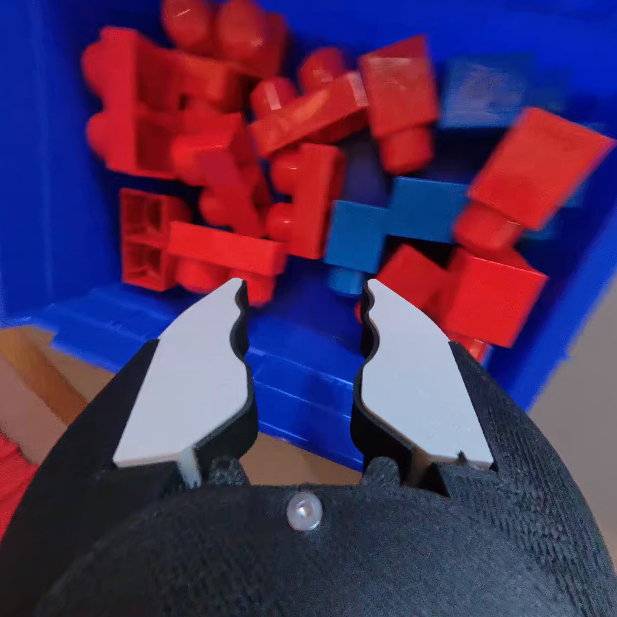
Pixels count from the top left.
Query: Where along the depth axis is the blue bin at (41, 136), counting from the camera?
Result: 15 cm
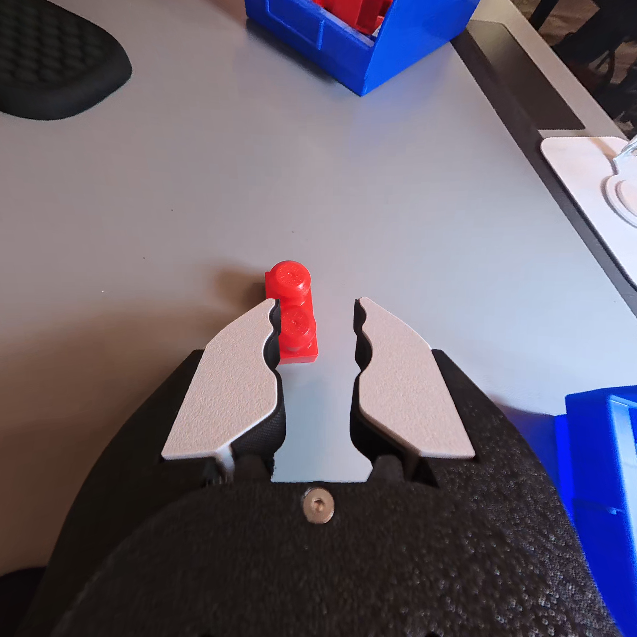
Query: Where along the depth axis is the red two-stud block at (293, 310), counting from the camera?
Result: 16 cm
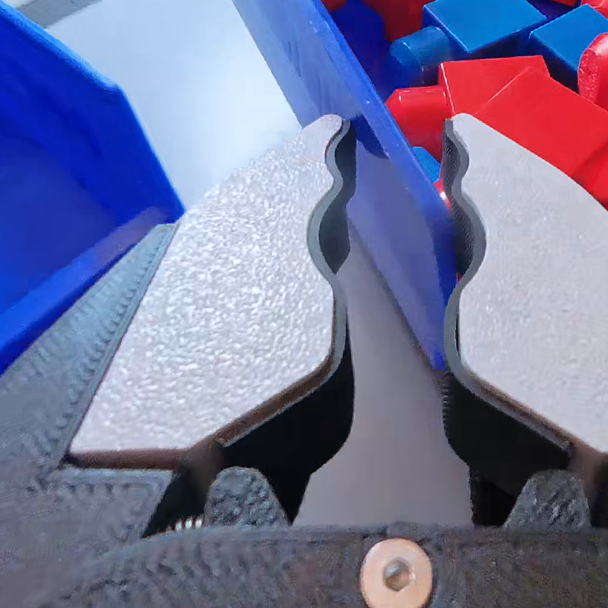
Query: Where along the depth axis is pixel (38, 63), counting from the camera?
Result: 25 cm
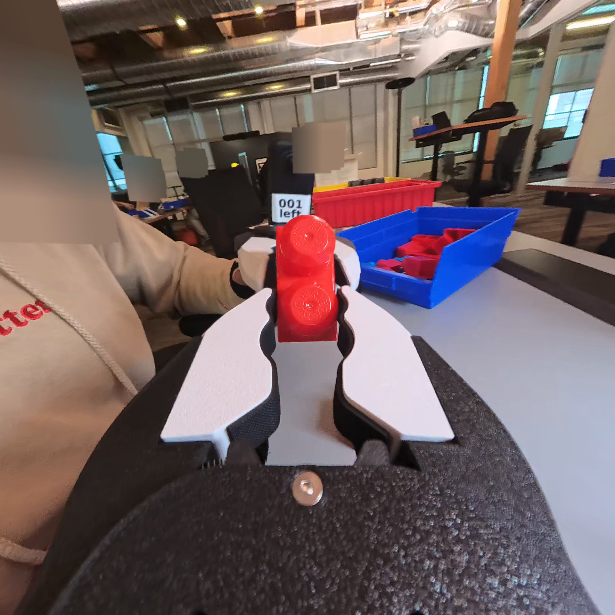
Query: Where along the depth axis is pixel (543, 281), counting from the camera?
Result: 44 cm
